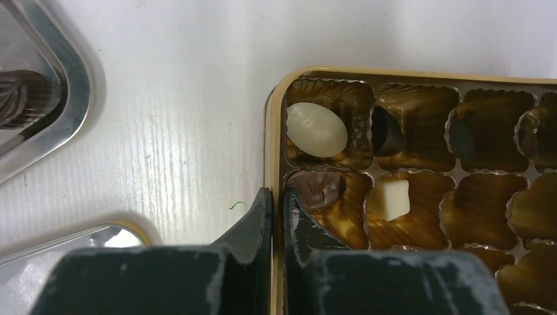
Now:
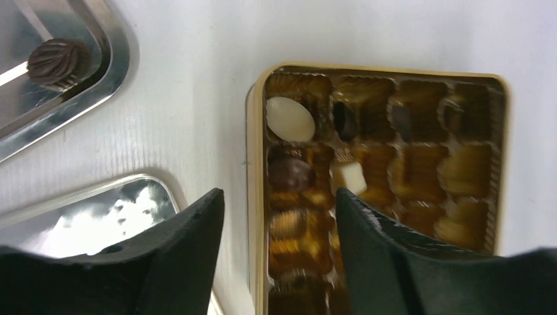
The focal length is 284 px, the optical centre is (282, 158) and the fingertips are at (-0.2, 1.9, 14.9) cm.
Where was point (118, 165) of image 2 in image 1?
[87, 212]
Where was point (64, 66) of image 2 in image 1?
[11, 106]
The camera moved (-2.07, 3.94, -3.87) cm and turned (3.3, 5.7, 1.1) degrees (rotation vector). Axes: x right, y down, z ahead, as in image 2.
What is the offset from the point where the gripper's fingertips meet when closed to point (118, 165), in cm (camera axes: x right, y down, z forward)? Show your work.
Match in image 1: (87, 212)
Lens distortion: small
With the camera's turn undone = (87, 212) rotated by (-3.3, -5.7, -1.1) degrees = (40, 239)
Shift in x = 40 − 118 = -78 px
Pixels from centre = 40 − 282 = -242 px
Depth = (focal length × move right − pixels from centre × move ahead) ÷ shift = (284 × (-2.07) − (-242) × (-3.87)) ÷ (-78) = (-587.88 − 936.54) ÷ (-78) = -1524.42 ÷ (-78) = 19.5 cm
Right of the camera = (x − centre x) × depth ÷ focal length = (118 − 282) × 19.5 ÷ 284 = -11.3 cm
Down from the camera = (y − centre y) × depth ÷ focal length = (165 − 158) × 19.5 ÷ 284 = 0.5 cm
Offset = (right, down, depth) − fingertips = (-11.3, 0.5, 19.5) − (-0.2, 1.9, 14.9) = (-11.1, -1.4, 4.6) cm
Between the fingers? no
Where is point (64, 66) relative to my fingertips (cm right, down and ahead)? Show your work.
Match in image 1: (11, 106)
Lens distortion: small
With the camera's turn undone = (11, 106) rotated by (-3.3, -5.7, -1.1) degrees = (-47, 124)
Shift in x = -47 − 64 = -111 px
Pixels from centre = -47 − 282 = -329 px
Depth = (focal length × move right − pixels from centre × move ahead) ÷ shift = (284 × (-2.07) − (-329) × (-3.87)) ÷ (-111) = (-587.88 − 1273.23) ÷ (-111) = -1861.11 ÷ (-111) = 16.8 cm
Right of the camera ≈ -13.1 cm
Down from the camera ≈ -5.5 cm
Offset = (right, down, depth) − fingertips = (-13.1, -5.5, 16.8) − (-0.2, 1.9, 14.9) = (-12.9, -7.4, 1.9) cm
Between the fingers? no
